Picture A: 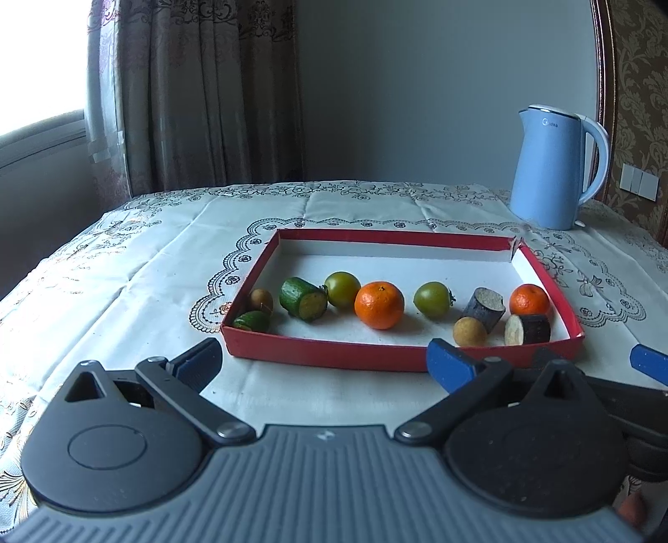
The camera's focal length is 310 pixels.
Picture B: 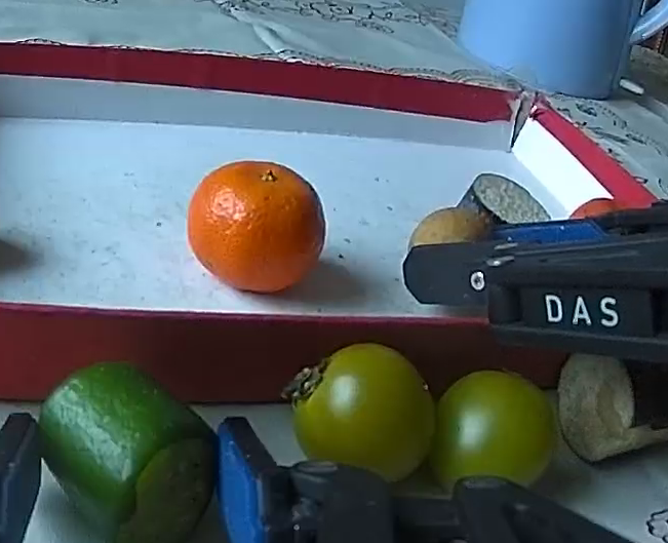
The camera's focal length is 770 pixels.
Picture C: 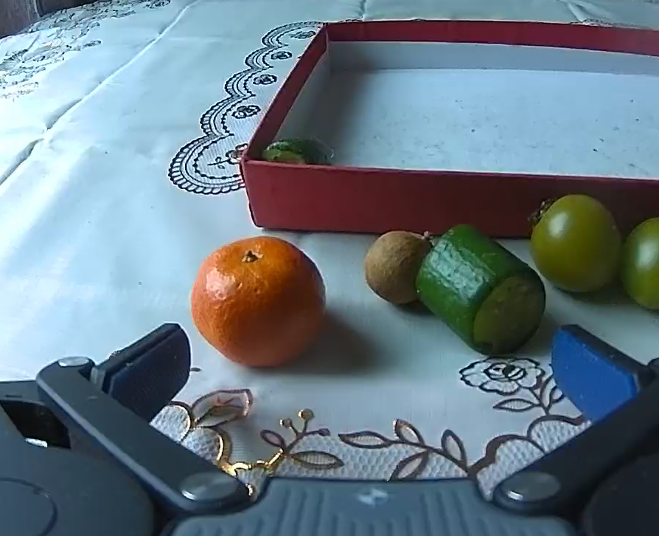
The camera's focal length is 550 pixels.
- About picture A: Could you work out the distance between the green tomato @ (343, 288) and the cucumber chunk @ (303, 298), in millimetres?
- around 40 millimeters
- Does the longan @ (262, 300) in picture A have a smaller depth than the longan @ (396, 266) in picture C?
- nope
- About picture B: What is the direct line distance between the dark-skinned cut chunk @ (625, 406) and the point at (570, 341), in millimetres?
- around 52 millimeters
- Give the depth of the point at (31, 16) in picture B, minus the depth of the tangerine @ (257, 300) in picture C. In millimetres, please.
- 290 millimeters
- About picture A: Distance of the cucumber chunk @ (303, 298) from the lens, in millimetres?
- around 272 millimeters
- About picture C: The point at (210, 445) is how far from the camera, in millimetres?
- around 146 millimeters
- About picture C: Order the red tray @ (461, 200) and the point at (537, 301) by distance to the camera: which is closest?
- the point at (537, 301)
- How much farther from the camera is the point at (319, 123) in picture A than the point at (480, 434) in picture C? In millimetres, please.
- 1134 millimeters
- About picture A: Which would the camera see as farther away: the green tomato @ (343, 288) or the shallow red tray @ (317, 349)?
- the green tomato
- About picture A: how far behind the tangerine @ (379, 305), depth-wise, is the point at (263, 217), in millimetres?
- around 265 millimeters
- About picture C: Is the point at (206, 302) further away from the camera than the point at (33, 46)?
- nope
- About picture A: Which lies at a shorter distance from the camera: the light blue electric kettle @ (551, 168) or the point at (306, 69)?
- the light blue electric kettle @ (551, 168)
